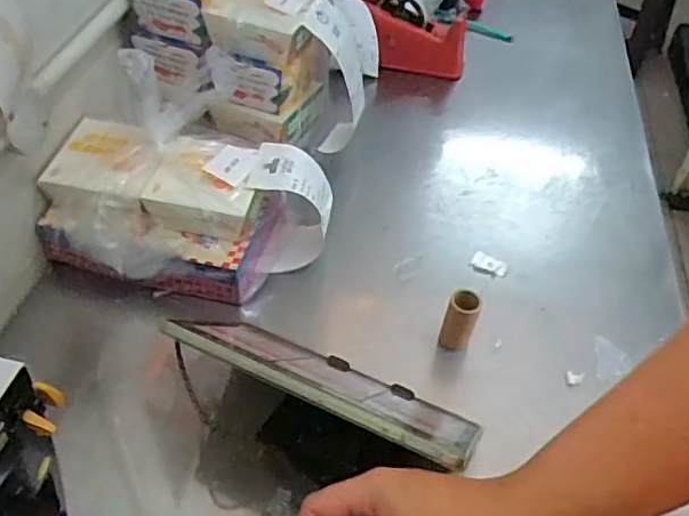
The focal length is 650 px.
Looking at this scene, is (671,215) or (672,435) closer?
(672,435)

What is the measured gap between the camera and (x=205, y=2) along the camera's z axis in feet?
2.35

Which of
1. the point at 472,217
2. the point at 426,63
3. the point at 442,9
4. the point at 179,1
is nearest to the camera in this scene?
the point at 179,1

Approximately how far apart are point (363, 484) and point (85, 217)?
40.9 cm

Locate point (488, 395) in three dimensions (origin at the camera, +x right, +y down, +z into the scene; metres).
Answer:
(0.141, 0.135, 0.642)

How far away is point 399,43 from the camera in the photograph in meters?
1.03

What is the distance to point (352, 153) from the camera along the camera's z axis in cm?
87.5

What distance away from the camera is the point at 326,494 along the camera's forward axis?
1.413 ft

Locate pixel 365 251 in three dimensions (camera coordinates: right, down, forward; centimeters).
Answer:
(2.4, -0.7, 75.2)

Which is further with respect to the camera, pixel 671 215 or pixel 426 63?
pixel 671 215

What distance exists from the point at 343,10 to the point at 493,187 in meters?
0.34

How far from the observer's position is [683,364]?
1.269 feet

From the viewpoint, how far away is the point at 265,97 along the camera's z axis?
769mm

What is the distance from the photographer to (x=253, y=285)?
0.69m

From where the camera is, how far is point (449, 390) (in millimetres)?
641

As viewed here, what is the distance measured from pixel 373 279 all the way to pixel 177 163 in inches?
9.54

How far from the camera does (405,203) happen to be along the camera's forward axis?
824mm

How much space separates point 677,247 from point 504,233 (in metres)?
1.35

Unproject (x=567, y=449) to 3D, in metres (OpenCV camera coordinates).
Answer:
(0.134, 0.115, 0.392)

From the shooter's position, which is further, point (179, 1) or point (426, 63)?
point (426, 63)

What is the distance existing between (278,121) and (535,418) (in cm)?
44.3

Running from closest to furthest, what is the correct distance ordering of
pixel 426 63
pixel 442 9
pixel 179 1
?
pixel 179 1 → pixel 426 63 → pixel 442 9

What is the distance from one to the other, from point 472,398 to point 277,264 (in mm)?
262
